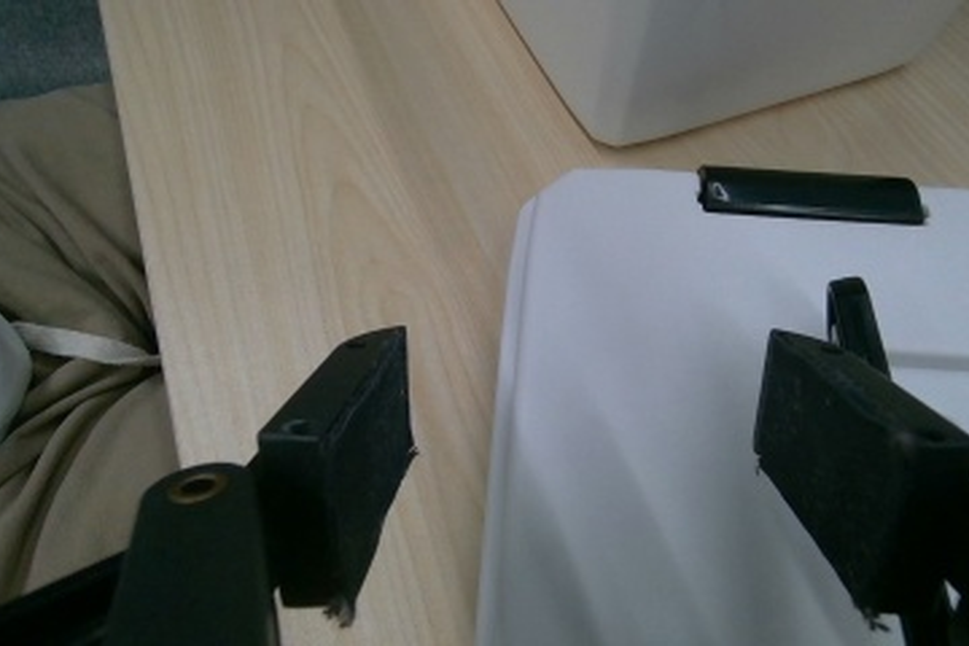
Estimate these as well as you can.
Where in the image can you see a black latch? (811,195)
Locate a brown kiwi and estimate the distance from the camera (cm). I don't see the brown kiwi anywhere in the frame.
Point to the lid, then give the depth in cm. (658,405), 15 cm
